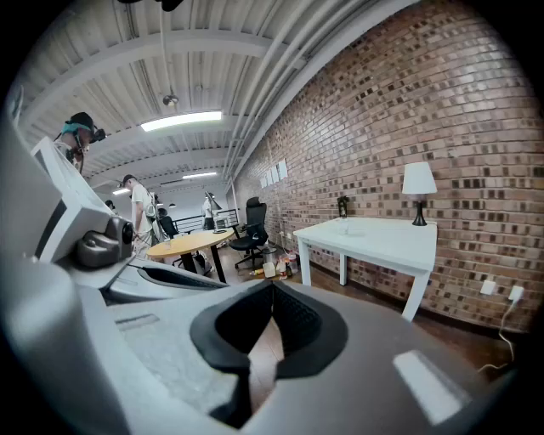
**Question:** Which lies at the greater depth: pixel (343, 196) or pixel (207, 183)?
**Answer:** Pixel (207, 183)

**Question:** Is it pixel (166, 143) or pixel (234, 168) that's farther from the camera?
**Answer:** Pixel (234, 168)

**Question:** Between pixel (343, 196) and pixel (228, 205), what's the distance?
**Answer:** About 15.9 ft

